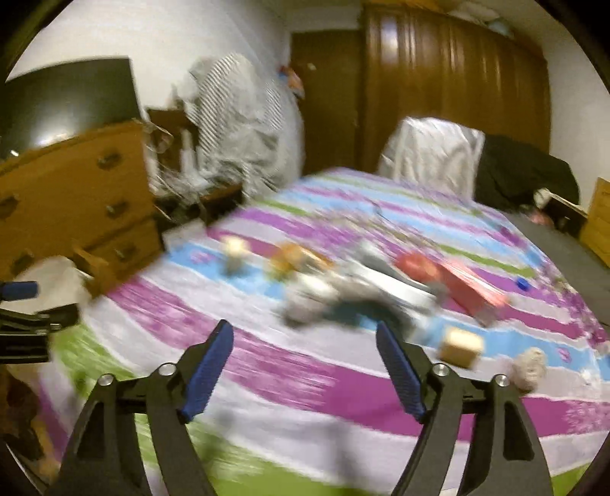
Going straight from the surface at (375, 412) to the surface at (300, 80) covers 2.853 m.
Going straight from the surface at (406, 428) to the surface at (286, 242) covers 0.338 m.
Going straight from the surface at (183, 203) to the surface at (375, 167) covers 1.591 m.
In this image, the depth of the surface at (433, 170) is roughly 1.283 m.
Between the surface at (375, 412) and the surface at (375, 167), the one that lies farther from the camera is the surface at (375, 167).
From where the picture was taken, the surface at (286, 242) is about 0.408 m away.
